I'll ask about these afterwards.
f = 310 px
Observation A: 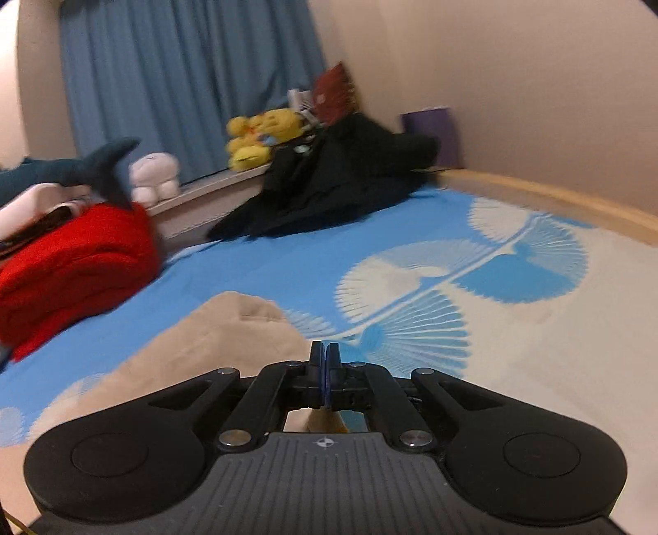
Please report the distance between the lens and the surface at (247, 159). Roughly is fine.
113 centimetres

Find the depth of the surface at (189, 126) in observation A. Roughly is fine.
153 centimetres

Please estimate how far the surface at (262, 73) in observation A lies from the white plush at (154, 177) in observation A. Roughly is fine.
107 centimetres

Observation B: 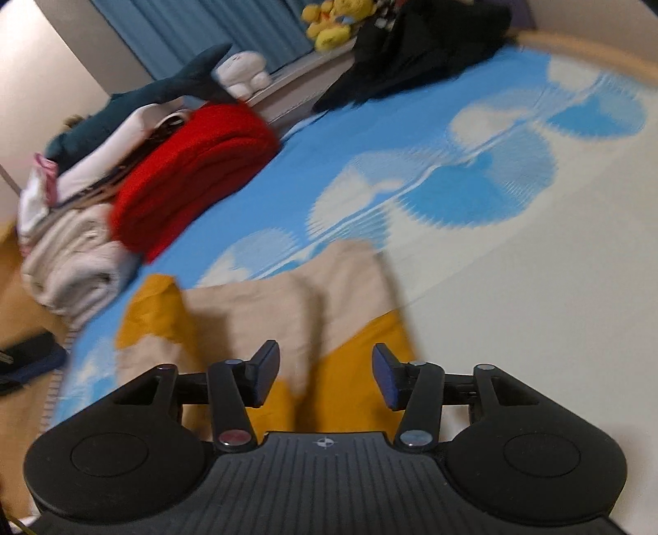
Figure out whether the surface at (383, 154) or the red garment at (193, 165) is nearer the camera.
The surface at (383, 154)

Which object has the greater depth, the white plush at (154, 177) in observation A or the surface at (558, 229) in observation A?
The white plush at (154, 177) in observation A

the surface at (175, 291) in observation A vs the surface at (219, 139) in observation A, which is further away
The surface at (219, 139) in observation A

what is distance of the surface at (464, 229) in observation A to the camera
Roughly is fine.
53 centimetres

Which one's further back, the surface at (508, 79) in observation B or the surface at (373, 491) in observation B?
The surface at (508, 79) in observation B

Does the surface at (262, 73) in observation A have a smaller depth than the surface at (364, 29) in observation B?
No

